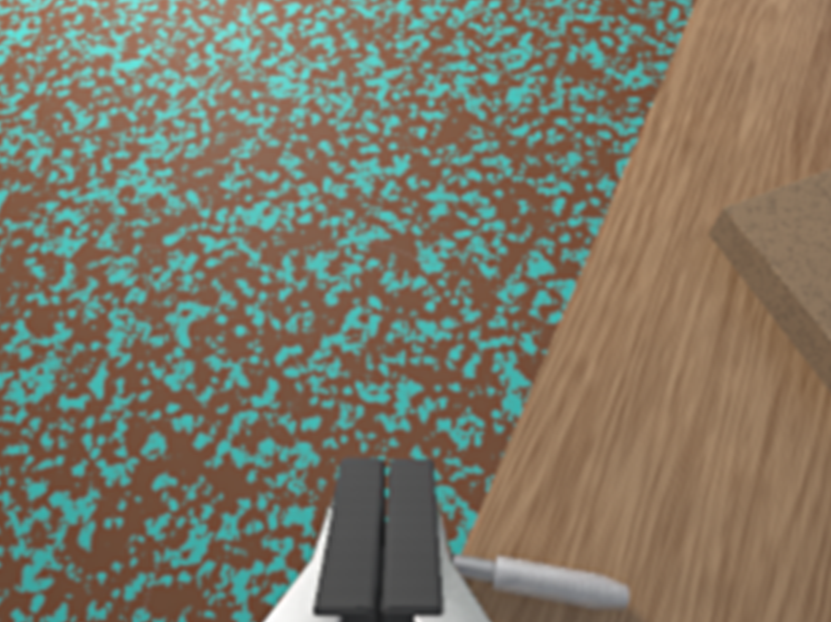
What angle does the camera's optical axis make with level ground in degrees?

60

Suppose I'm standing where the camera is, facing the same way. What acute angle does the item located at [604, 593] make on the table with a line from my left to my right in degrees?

11

